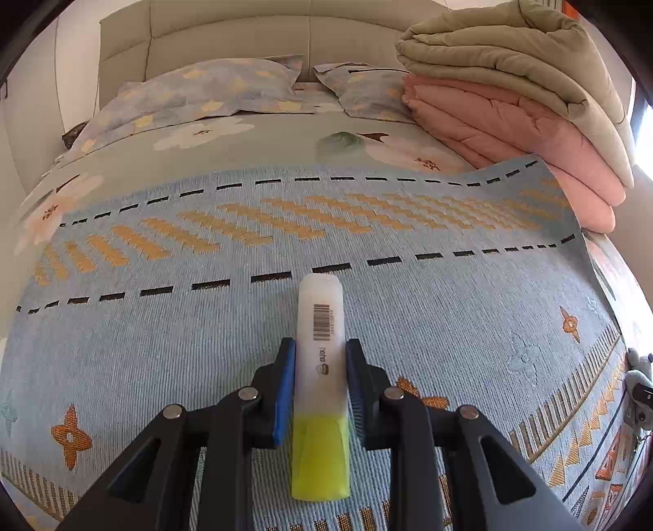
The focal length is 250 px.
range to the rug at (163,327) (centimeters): 12.5
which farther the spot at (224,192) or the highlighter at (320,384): spot at (224,192)
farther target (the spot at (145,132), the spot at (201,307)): spot at (145,132)
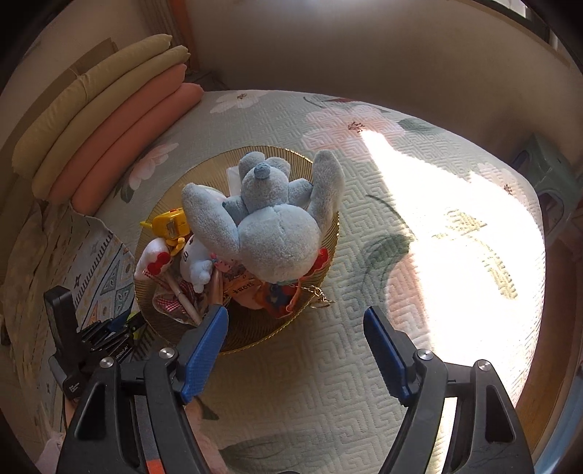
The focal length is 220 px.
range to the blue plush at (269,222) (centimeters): 17.2
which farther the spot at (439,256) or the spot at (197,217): spot at (439,256)
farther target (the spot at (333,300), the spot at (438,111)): spot at (438,111)
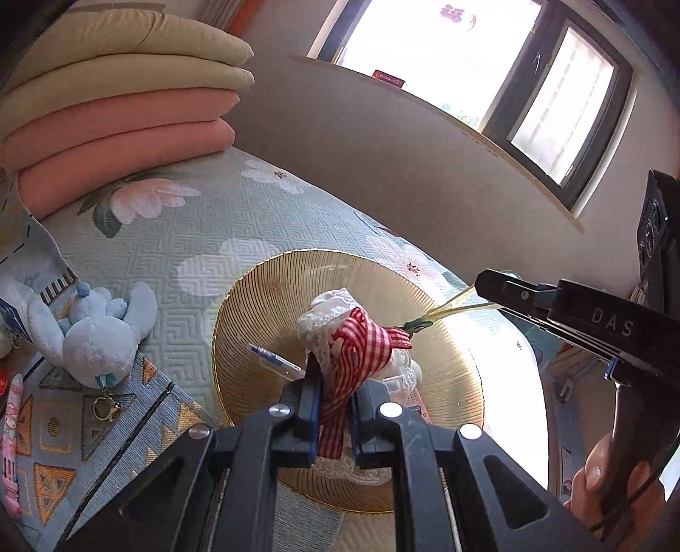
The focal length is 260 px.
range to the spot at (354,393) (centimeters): 9.5
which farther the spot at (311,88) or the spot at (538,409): spot at (311,88)
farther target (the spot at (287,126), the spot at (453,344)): spot at (287,126)
